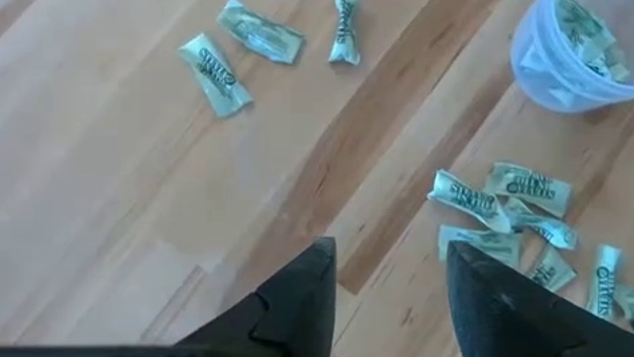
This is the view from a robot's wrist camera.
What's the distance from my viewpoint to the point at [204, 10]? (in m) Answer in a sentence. The picture puts the point at [204, 10] at a depth of 0.329 metres.
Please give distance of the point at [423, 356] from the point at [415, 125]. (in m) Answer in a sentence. Measured point to point, the point at [423, 356] and the point at [415, 125] are 0.162 metres apart.
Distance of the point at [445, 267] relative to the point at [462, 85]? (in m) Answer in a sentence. The segment joining the point at [462, 85] and the point at [445, 267] has a length of 0.135 metres.
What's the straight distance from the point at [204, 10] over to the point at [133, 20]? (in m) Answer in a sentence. A string stretched from the point at [204, 10] to the point at [133, 20] would measure 0.051 metres.
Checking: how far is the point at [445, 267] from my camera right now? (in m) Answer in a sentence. From where the picture was taken, the point at [445, 267] is about 0.297 metres away.
